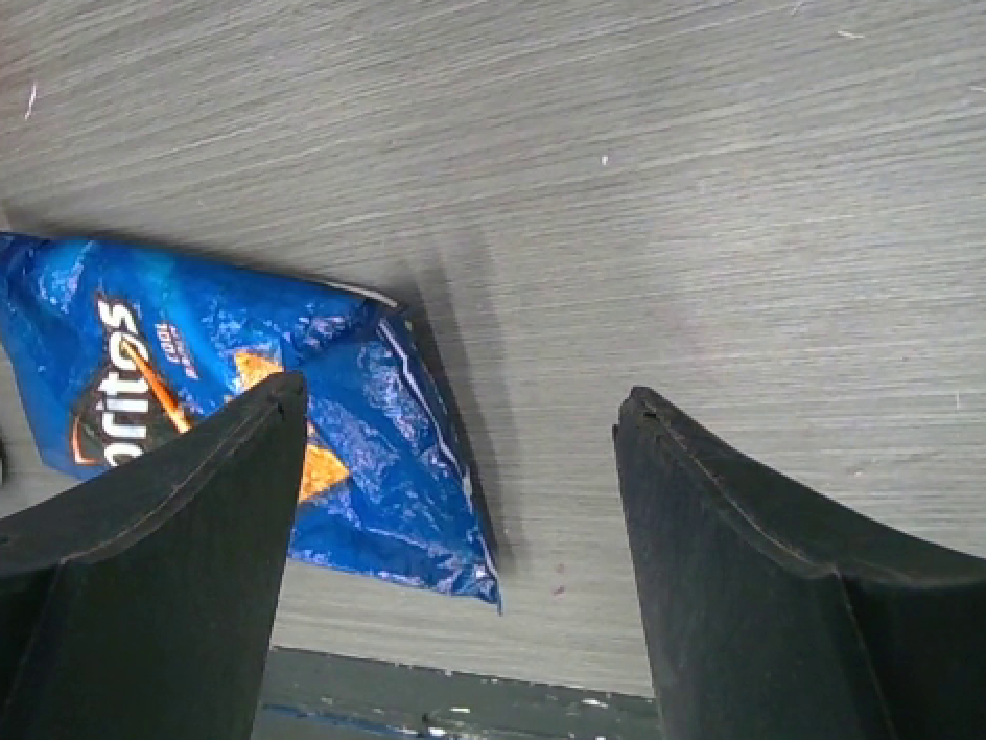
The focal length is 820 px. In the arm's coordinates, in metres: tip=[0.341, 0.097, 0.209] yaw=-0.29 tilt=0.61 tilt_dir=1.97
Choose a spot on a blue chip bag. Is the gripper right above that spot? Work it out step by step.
Blue chip bag: pixel (128, 341)
Where the gripper would land: (674, 158)
Error right in the image ≈ -0.276 m
Error up in the image ≈ -0.125 m
Image right, in the arm's axes = (cos(yaw), sin(yaw)) = (cos(-0.29), sin(-0.29)) = (0.958, -0.286)
Image up, in the arm's axes = (-sin(yaw), cos(yaw)) = (0.286, 0.958)
Move = error right · image right + error up · image up = -0.276 · (0.958, -0.286) + (-0.125) · (0.286, 0.958) = (-0.300, -0.041) m
Goal = tip + move = (0.341, 0.097) + (-0.300, -0.041) = (0.041, 0.056) m
Length of the move = √((-0.300)² + (-0.041)²) = 0.303 m
Lined up (within 0.02 m)? 0.303 ≥ 0.02, so no
